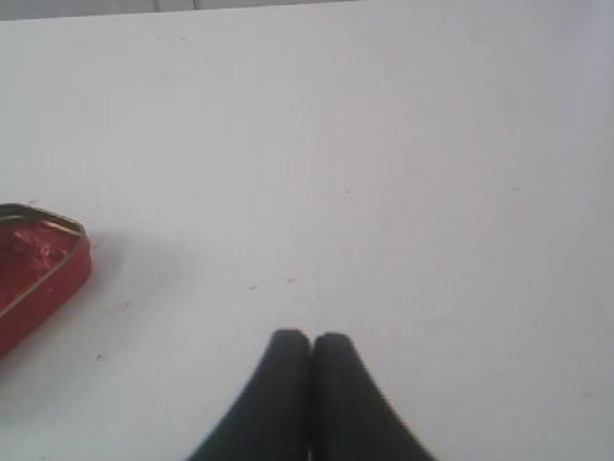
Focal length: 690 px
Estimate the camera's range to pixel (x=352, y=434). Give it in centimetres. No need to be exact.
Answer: Around 9 centimetres
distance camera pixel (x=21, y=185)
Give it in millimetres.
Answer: Around 475 millimetres
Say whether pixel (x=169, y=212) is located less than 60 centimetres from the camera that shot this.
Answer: Yep
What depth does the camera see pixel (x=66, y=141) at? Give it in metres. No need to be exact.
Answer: Around 0.52 metres
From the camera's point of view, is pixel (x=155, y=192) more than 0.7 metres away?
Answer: Nope
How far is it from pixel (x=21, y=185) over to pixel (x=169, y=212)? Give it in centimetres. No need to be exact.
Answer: Around 12 centimetres
